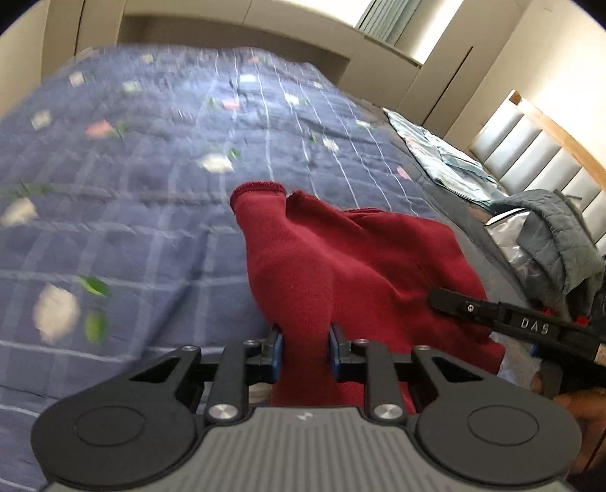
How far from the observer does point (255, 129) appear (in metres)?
0.476

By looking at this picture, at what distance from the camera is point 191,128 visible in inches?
16.54

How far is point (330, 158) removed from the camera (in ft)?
1.611

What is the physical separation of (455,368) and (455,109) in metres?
2.310

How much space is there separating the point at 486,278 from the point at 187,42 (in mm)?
1886

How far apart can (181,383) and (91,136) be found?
448 mm

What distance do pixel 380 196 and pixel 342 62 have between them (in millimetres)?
1458

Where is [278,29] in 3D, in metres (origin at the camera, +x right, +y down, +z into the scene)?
(-0.156, -1.274, 1.141)

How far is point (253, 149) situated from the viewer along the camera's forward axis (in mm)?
424

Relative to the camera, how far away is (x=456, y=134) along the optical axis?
1.800 m

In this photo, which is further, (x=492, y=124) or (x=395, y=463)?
(x=492, y=124)

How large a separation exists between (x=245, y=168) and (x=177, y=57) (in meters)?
0.717

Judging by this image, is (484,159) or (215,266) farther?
(484,159)

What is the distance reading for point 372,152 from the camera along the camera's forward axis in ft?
1.940

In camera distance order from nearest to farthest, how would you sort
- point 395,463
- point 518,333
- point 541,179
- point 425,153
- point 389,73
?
point 395,463 < point 518,333 < point 425,153 < point 541,179 < point 389,73

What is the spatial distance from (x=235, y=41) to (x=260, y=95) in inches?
44.31

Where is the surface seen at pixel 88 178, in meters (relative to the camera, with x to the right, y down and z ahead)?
(-0.275, -0.106, 0.264)

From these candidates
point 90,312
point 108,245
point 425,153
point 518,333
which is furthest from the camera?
point 425,153

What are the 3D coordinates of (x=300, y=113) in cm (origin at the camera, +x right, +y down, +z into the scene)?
(-1.4, -34.7, 59.1)

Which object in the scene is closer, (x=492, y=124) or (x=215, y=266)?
(x=215, y=266)

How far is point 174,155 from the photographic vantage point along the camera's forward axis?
0.356 m

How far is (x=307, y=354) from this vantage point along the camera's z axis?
0.133 meters

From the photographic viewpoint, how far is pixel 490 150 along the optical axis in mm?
1307
